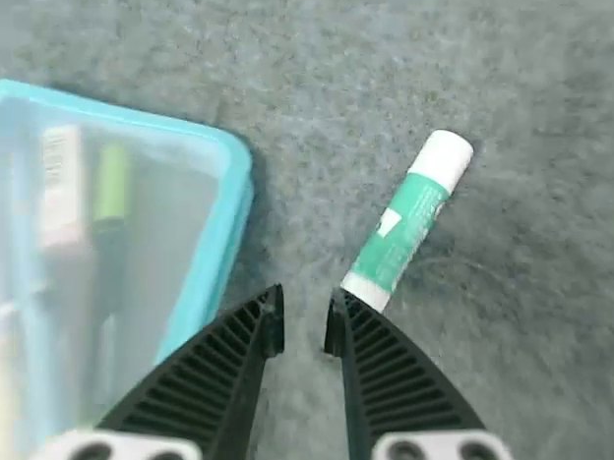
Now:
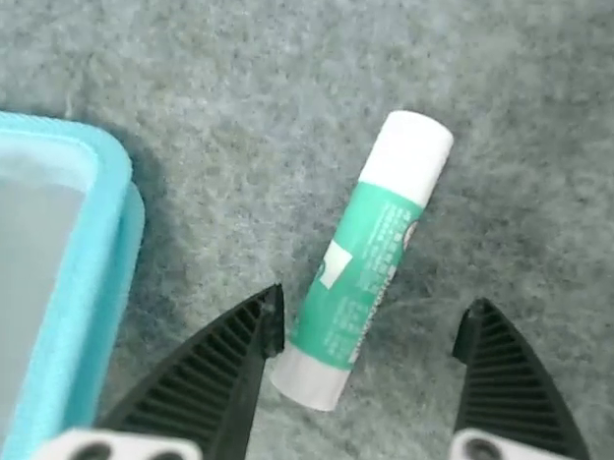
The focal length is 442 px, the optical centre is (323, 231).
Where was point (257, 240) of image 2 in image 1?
[331, 214]
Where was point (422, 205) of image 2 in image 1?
[449, 192]
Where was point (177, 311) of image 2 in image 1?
[272, 258]
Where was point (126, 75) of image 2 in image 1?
[248, 99]
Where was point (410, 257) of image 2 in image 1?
[437, 229]
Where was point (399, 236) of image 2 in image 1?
[432, 209]
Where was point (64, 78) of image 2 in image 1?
[206, 98]
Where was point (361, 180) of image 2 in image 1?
[410, 172]
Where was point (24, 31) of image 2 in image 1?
[181, 66]
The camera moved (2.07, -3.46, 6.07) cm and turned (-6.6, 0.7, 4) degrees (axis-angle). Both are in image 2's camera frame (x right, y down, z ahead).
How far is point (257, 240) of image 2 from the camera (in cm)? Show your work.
Same point in image 1: (331, 214)
Lens distortion: small
With the camera's turn undone = (331, 214) rotated by (6.6, -0.7, -4) degrees = (323, 162)
Disparity in y = 162 - 240 = -78 px
Pixels from centre = 162 - 231 = -69 px
Depth = (focal length · move down - pixels from centre · move ahead) / disparity = (442 · (-3.46) - (-69) · 6.07) / (-78) = (-1529.32 - (-418.83)) / (-78) = -1110.49 / (-78) = 14.2 cm
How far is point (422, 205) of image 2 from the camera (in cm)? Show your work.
Same point in image 1: (449, 192)
Lens distortion: small
With the camera's turn undone = (449, 192) rotated by (6.6, -0.7, -4) degrees = (441, 131)
Disparity in y = 131 - 205 = -74 px
Pixels from centre = 131 - 231 = -100 px
Depth = (focal length · move down - pixels from centre · move ahead) / disparity = (442 · (-3.46) - (-100) · 6.07) / (-74) = (-1529.32 - (-607)) / (-74) = -922.32 / (-74) = 12.5 cm
